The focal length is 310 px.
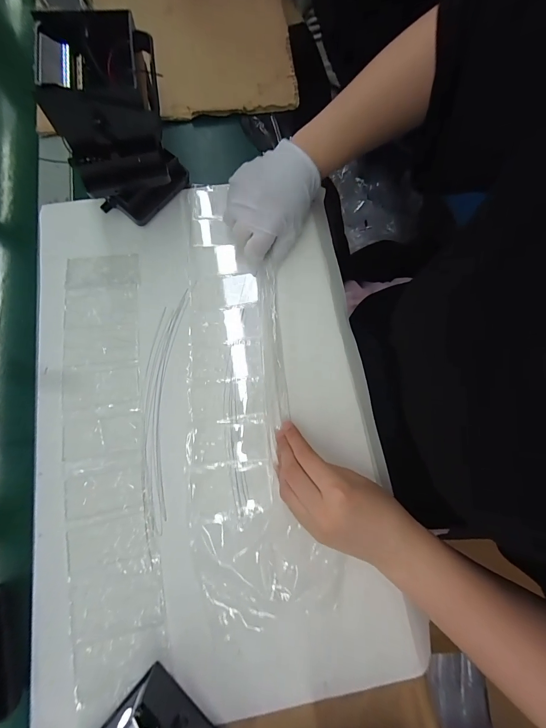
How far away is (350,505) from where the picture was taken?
26.9cm

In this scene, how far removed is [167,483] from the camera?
0.32 meters

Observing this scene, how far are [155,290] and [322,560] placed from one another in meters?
0.34

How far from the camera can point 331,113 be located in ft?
1.10

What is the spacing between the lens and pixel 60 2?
42.0cm

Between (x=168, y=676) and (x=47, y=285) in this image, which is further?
(x=47, y=285)

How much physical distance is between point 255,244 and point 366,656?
0.41 m

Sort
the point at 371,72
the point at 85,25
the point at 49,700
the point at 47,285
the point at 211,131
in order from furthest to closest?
the point at 211,131
the point at 47,285
the point at 371,72
the point at 49,700
the point at 85,25

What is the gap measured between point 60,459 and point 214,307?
0.736 ft

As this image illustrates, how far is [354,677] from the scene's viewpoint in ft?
0.98

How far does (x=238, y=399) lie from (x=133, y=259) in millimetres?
212

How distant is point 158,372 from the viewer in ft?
1.14

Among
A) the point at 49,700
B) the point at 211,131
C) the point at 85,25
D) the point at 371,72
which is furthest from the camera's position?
the point at 211,131

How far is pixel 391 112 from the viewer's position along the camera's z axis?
32.4 cm

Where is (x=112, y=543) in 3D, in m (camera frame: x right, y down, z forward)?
(-0.157, 0.172, 0.312)

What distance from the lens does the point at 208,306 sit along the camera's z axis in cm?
36.1

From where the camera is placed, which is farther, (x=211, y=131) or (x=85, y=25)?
(x=211, y=131)

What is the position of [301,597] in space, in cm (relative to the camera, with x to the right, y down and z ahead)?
(2.5, 21.1, 30.0)

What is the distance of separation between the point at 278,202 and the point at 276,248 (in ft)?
0.16

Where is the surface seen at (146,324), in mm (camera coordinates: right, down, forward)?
(-146, -47, 355)

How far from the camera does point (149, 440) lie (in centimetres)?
33.0

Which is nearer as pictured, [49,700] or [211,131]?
[49,700]

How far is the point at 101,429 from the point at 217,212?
0.28 meters
